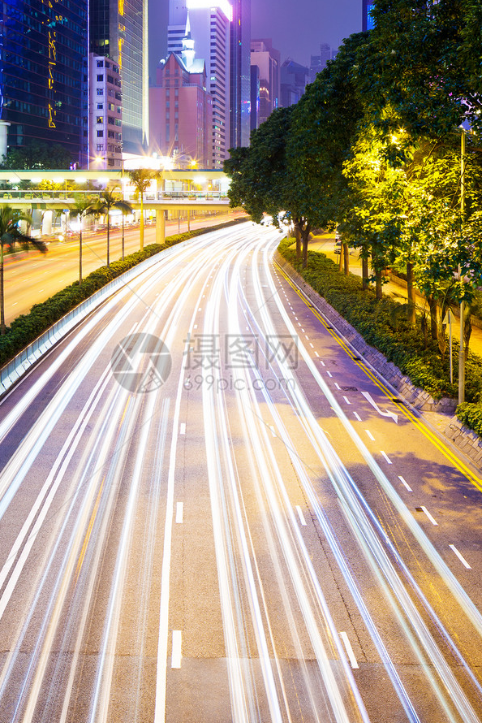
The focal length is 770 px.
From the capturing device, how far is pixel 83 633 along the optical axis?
1339 cm

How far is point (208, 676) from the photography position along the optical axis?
40.5 ft

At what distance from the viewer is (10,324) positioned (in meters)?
37.9

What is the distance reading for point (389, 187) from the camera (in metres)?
27.3

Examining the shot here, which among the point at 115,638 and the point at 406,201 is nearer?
the point at 115,638

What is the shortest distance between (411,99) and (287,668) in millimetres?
16424

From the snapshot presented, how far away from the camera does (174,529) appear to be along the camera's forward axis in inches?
701

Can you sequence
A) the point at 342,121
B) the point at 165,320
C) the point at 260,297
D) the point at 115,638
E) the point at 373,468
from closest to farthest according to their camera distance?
the point at 115,638, the point at 373,468, the point at 342,121, the point at 165,320, the point at 260,297

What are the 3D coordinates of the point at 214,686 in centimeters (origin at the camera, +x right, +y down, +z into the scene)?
(-42, 512, 1210)

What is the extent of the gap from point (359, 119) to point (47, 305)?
19776 mm

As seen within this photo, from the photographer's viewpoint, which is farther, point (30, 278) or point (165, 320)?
point (30, 278)

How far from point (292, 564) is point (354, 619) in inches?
92.2

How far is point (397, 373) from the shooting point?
1261 inches

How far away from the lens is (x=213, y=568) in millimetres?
16023

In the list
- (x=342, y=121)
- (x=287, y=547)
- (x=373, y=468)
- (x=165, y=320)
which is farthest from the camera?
(x=165, y=320)

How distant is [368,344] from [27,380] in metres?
16.2

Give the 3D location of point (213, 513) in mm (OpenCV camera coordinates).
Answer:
(-672, 3709, 18790)

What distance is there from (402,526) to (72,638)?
8.39m

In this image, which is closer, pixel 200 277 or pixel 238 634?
pixel 238 634

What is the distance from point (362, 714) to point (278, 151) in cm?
5747

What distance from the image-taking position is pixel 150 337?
4166 cm

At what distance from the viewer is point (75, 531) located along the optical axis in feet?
57.1

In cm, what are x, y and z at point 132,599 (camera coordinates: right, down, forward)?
(-208, 456, 1461)
